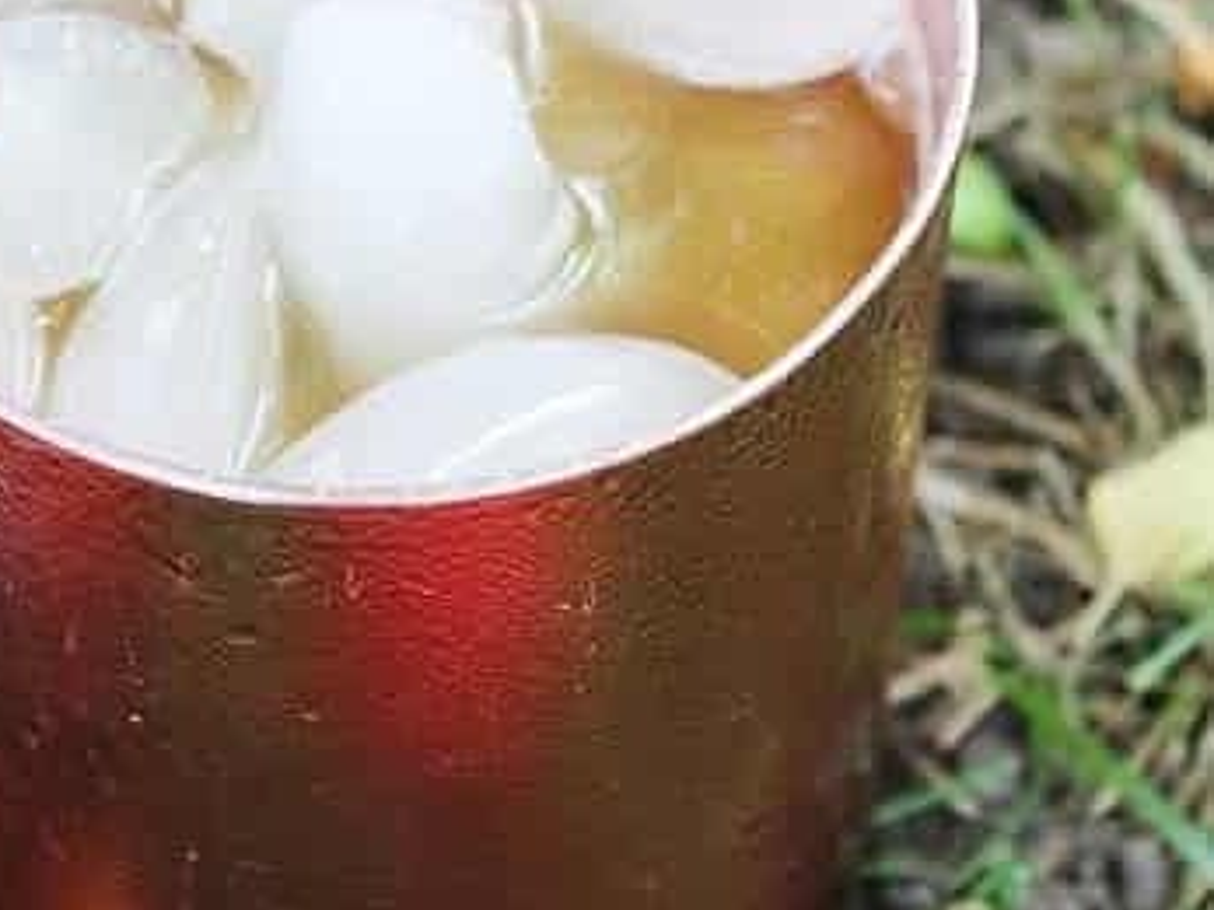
In camera coordinates, the metal mug body near (369, 673) has a depth of 17.8 inches.
Looking through the camera, the ice cube near (505, 414) is about 18.1 inches away.
The real-world distance between the metal mug body near (369, 673) and the ice cube near (505, 414) is approximately 0.8 inches.
The distance from the camera to the spot at pixel (1103, 103) is 23.4 inches.
